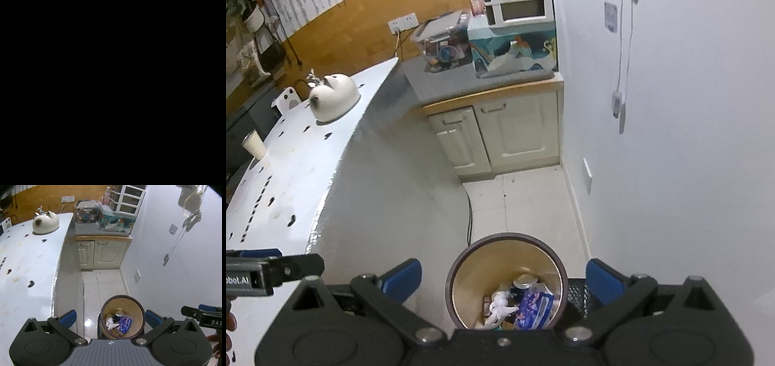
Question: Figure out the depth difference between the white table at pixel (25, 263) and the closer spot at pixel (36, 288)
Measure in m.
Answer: 0.041

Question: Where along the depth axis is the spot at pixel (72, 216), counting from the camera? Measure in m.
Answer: 0.579

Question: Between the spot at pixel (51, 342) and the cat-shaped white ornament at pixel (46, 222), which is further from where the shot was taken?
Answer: cat-shaped white ornament at pixel (46, 222)

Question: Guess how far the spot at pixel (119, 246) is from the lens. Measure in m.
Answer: 1.055

